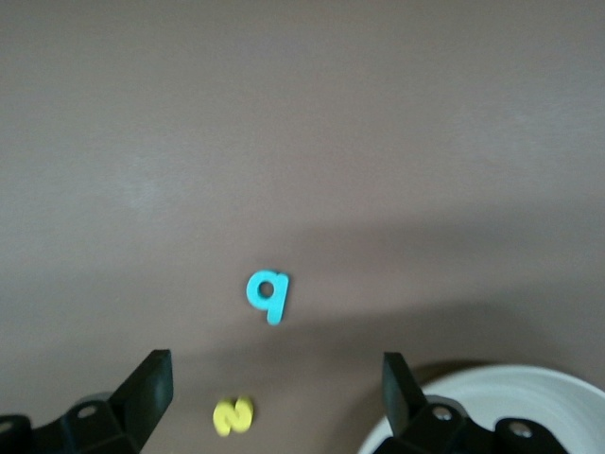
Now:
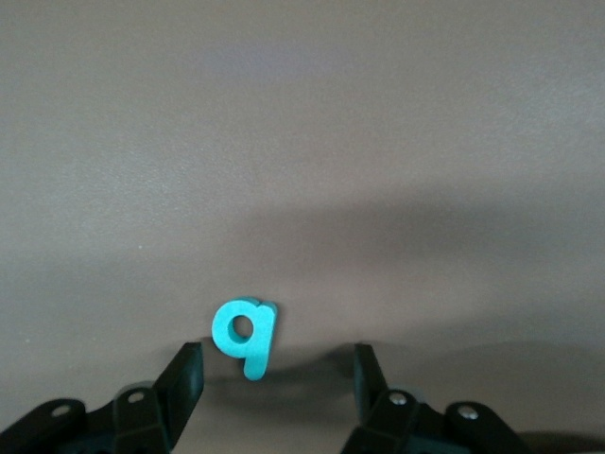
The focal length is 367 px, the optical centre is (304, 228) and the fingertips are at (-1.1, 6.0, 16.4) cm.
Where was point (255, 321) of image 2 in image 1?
[275, 285]
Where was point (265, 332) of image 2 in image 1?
[282, 293]
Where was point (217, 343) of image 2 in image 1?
[249, 299]
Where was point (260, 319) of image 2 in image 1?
[278, 283]
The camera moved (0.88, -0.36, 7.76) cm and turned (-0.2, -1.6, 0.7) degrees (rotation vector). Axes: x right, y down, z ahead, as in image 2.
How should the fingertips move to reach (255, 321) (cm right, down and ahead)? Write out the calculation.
In image 1: (275, 285)
Lens distortion: small
Corrected for the turn = (275, 285) rotated by (0.2, 1.6, -0.7) degrees = (286, 284)
Disparity in y = 284 - 321 = -37 px
Pixels from centre = 284 - 228 = 56 px
Depth = (focal length * move down - pixels from centre * move ahead) / disparity = (367 * (-0.36) - 56 * 7.76) / (-37) = (-132.12 - 434.56) / (-37) = -566.68 / (-37) = 15.3 cm
Right of the camera = (x - centre x) * depth / focal length = (255 - 304) * 15.3 / 367 = -2.0 cm
Down from the camera = (y - centre y) * depth / focal length = (321 - 228) * 15.3 / 367 = 3.9 cm
From the fingertips = (right, down, depth) - fingertips = (-2.0, 3.9, 15.3) - (-1.1, 6.0, 16.4) = (-0.9, -2.1, -1.1) cm
Is that point where the fingertips would close? no
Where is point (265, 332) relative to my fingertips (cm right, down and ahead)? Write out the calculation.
In image 1: (282, 293)
Lens distortion: small
Corrected for the turn = (282, 293) rotated by (0.2, 1.6, -0.7) degrees = (293, 292)
Disparity in y = 292 - 332 = -40 px
Pixels from centre = 292 - 228 = 64 px
Depth = (focal length * move down - pixels from centre * move ahead) / disparity = (367 * (-0.36) - 64 * 7.76) / (-40) = (-132.12 - 496.64) / (-40) = -628.76 / (-40) = 15.7 cm
Right of the camera = (x - centre x) * depth / focal length = (265 - 304) * 15.7 / 367 = -1.7 cm
Down from the camera = (y - centre y) * depth / focal length = (332 - 228) * 15.7 / 367 = 4.4 cm
From the fingertips = (right, down, depth) - fingertips = (-1.7, 4.4, 15.7) - (-1.1, 6.0, 16.4) = (-0.6, -1.6, -0.7) cm
Is that point where the fingertips would close? maybe
